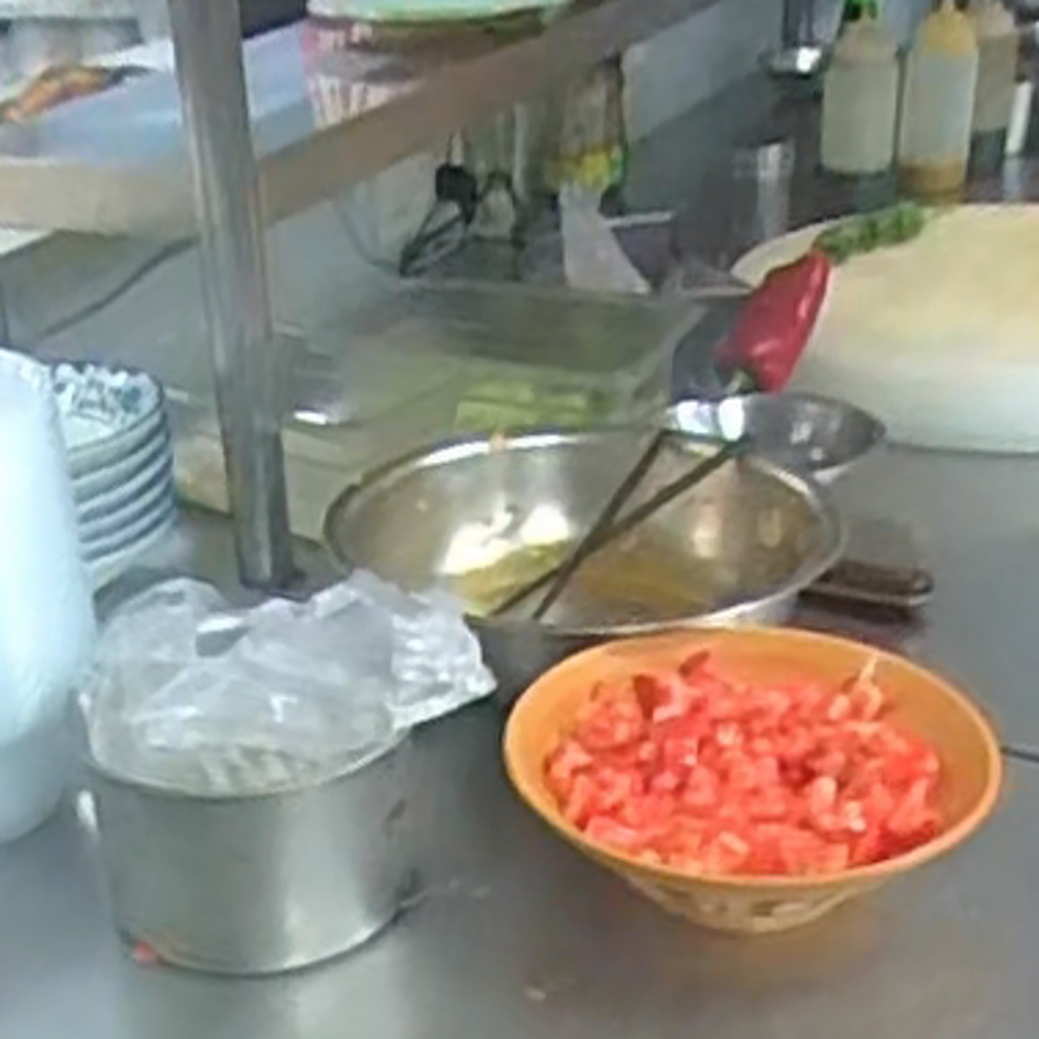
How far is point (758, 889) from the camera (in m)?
0.742
